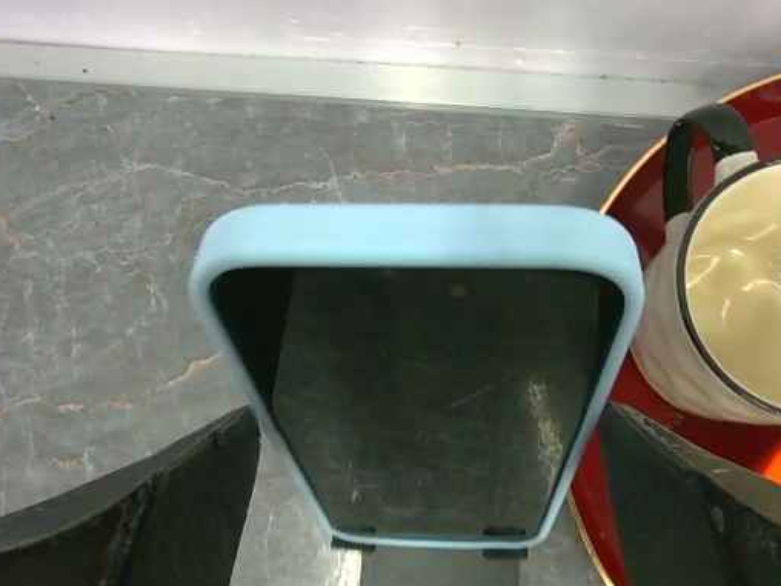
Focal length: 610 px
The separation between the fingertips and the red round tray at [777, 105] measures 10 in.
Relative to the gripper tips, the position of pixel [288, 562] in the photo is lower.
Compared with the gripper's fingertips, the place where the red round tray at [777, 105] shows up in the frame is higher.
